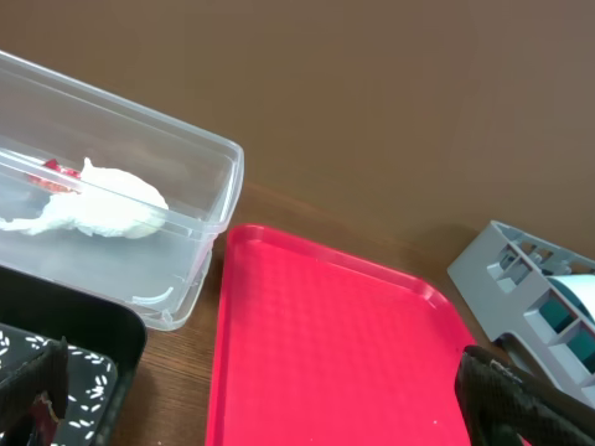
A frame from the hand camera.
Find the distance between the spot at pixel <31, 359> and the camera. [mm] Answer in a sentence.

The camera is separated from the spot at pixel <31, 359> by 78 mm.

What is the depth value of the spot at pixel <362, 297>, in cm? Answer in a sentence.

From where the picture was taken, the spot at pixel <362, 297> is about 47.3 cm away.

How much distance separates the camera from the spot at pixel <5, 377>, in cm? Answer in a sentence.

The z-distance from the camera to the spot at pixel <5, 377> is 7.0 cm.

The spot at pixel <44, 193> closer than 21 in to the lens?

Yes.

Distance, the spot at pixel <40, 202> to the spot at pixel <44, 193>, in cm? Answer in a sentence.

Going straight from the spot at pixel <40, 202> to the spot at pixel <44, 193> covers 1.0 cm.

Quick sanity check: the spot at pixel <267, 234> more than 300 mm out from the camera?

Yes.

